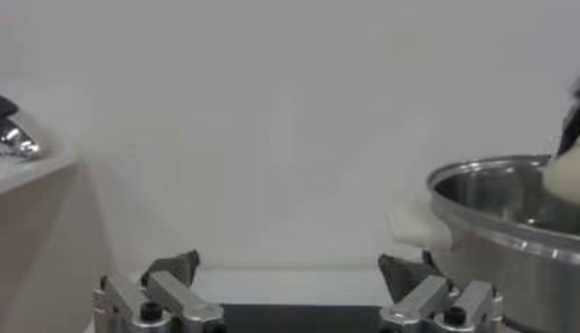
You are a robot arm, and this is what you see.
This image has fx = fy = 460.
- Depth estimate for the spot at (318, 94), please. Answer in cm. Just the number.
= 71.2
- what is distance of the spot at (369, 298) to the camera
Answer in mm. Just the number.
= 659
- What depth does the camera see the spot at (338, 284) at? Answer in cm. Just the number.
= 70.1
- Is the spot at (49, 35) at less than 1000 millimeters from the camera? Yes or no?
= yes
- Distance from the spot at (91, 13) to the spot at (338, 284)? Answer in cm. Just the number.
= 56.9
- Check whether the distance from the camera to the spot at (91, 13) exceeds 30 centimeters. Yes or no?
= yes
